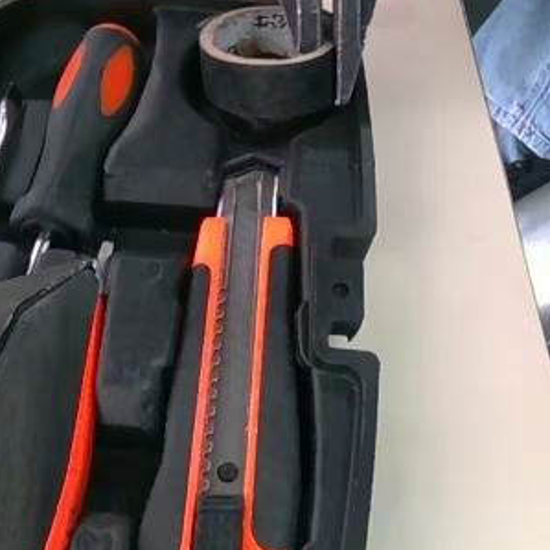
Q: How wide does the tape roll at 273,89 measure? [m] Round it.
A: 0.04 m.
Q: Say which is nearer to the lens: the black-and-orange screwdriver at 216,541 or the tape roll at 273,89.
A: The black-and-orange screwdriver.
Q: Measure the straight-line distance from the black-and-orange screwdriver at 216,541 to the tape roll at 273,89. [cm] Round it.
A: 14 cm.
